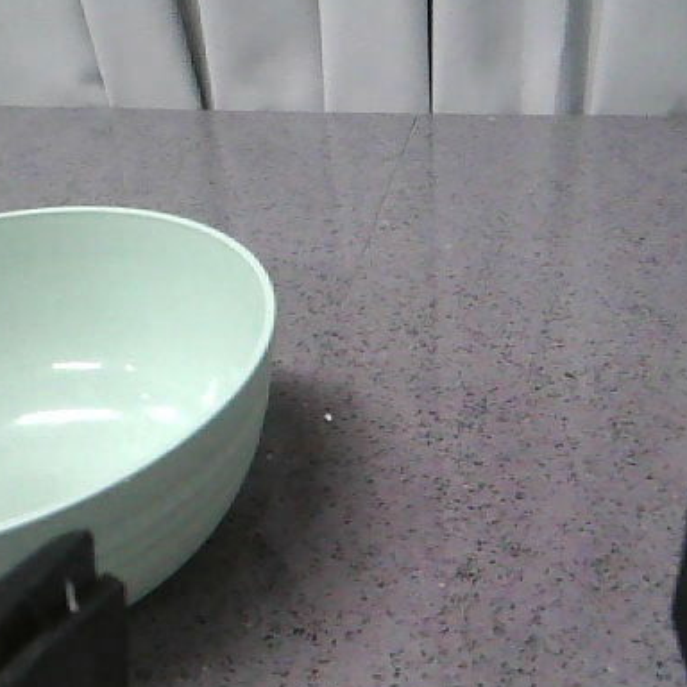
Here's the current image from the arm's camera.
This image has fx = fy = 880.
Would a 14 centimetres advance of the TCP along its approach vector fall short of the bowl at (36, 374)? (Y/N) Y.
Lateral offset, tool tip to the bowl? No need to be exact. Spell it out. Left fifteen centimetres.
